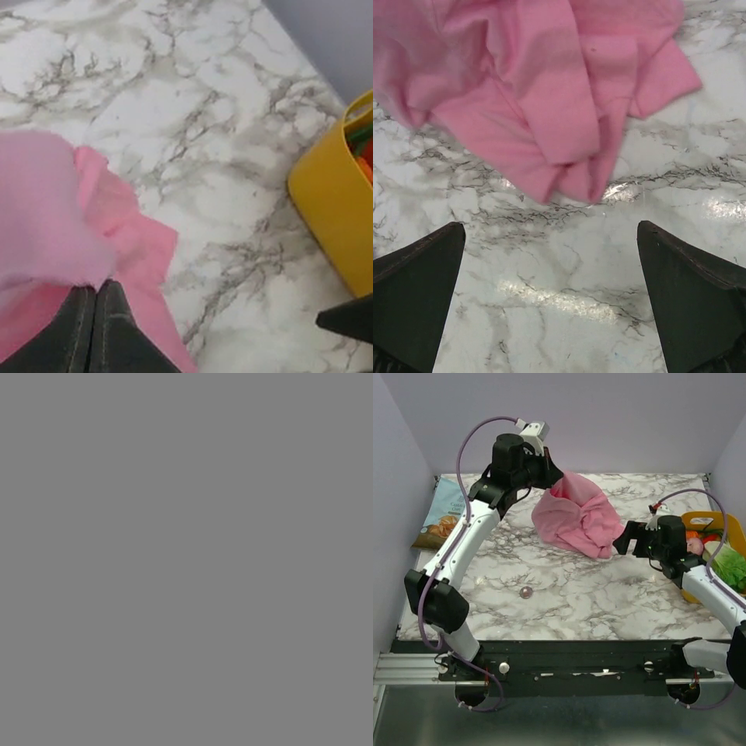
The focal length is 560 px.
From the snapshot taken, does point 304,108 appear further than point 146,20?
Yes

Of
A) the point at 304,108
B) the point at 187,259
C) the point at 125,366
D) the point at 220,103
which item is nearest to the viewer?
the point at 125,366

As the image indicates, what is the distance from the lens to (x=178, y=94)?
0.652m

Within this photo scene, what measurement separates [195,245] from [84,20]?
28.9 centimetres

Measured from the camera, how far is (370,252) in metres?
0.577

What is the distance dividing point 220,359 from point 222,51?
38.3cm

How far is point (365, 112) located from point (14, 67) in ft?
1.316

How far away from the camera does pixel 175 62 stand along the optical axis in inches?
26.44

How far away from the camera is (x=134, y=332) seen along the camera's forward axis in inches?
3.98

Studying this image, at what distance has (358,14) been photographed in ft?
2.509

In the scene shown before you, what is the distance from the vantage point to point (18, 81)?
56.3cm

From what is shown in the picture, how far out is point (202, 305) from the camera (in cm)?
54.3

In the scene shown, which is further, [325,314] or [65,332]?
[325,314]

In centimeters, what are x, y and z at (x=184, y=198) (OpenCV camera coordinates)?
(-0.3, 1.3, 59.0)

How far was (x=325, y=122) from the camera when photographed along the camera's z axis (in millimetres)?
742

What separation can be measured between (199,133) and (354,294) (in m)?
0.247

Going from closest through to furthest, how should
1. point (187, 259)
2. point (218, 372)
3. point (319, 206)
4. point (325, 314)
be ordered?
point (325, 314) → point (218, 372) → point (187, 259) → point (319, 206)

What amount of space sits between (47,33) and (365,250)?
409 millimetres

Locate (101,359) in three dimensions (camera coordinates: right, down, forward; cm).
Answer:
(-1.4, 2.8, 8.7)

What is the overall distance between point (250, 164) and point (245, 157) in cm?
1.0

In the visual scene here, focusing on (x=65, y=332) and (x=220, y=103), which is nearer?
(x=65, y=332)

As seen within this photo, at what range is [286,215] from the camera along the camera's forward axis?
643 mm

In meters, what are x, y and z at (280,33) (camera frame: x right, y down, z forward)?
(0.125, -0.206, 0.781)
